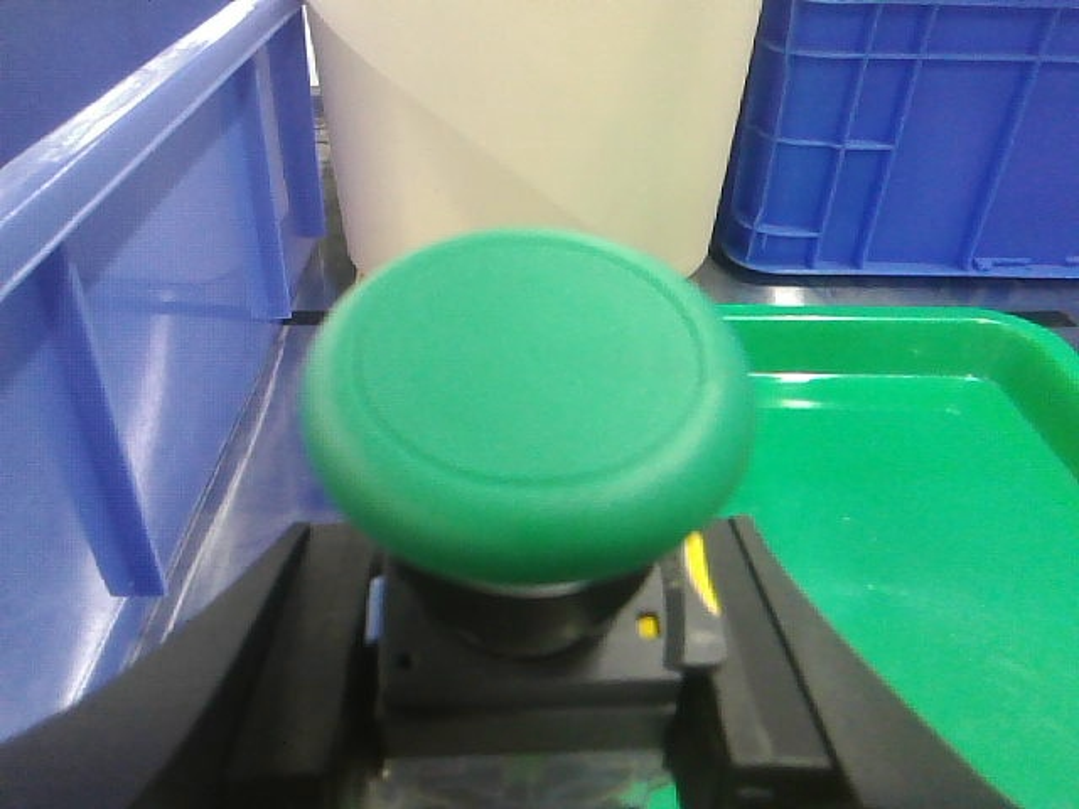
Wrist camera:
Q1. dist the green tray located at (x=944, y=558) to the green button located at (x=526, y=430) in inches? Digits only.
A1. 12.5

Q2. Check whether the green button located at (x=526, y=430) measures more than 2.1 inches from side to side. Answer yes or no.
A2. No

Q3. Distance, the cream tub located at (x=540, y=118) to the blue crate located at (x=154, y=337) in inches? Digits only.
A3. 8.9

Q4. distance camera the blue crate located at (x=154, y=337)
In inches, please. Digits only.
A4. 11.9

